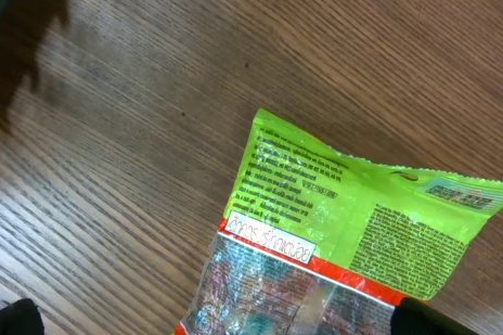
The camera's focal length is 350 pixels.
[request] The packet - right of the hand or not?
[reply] Yes
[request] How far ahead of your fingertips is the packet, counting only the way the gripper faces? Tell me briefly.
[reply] Looks like 3.5 inches.
